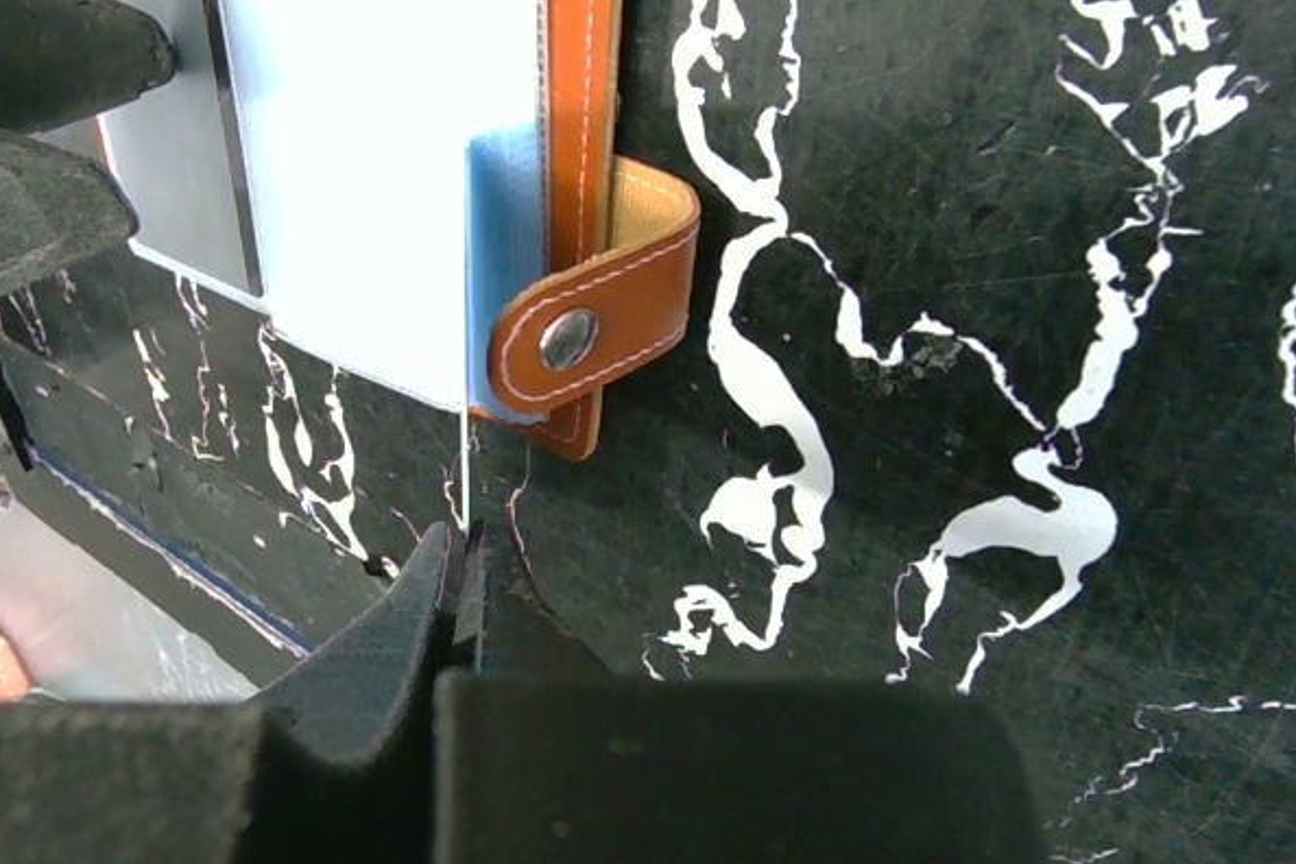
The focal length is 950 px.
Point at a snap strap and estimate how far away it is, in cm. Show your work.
Position in the image: (590, 334)
Opposite edges: (527, 411), (691, 193)
Apparent size = √((691 − 527)² + (411 − 193)²) = 273 px
Actual size ≈ 4.1 cm
Depth = focal length × actual size ÷ apparent size = 950 × 4.1 ÷ 273 = 14.3 cm
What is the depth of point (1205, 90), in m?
0.10
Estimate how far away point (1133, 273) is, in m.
0.11
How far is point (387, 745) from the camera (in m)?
0.06
